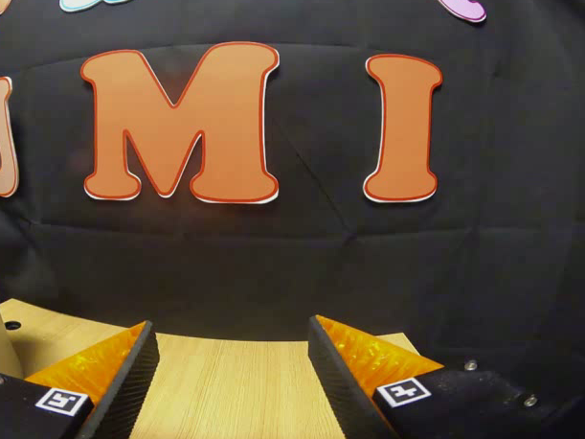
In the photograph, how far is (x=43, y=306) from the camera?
0.58m

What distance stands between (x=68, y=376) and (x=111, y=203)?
1.637 feet

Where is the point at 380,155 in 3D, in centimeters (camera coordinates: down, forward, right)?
(-12.1, 51.5, 15.9)

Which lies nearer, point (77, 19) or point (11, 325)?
point (77, 19)

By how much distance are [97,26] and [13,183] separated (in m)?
0.43

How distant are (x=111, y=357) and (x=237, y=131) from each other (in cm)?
43.6

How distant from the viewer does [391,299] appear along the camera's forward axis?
2.073 feet

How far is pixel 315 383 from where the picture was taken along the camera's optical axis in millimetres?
524

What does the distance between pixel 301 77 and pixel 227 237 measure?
0.34 m

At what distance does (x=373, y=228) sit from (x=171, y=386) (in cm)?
50.0

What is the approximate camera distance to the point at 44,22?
368mm

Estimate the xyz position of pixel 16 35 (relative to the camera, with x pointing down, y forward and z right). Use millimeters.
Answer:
(-479, 360, -611)

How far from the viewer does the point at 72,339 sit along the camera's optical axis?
51.6 cm

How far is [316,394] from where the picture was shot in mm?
492

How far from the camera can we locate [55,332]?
52.2 centimetres

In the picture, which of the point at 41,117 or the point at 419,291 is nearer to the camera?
the point at 41,117

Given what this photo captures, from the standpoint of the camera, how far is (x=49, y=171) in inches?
18.16

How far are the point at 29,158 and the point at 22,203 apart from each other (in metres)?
0.12

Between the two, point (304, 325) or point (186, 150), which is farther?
point (304, 325)

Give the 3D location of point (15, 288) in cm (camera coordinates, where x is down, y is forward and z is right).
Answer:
(24.3, 55.1, -71.1)

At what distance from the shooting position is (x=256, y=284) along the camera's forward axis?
0.58m
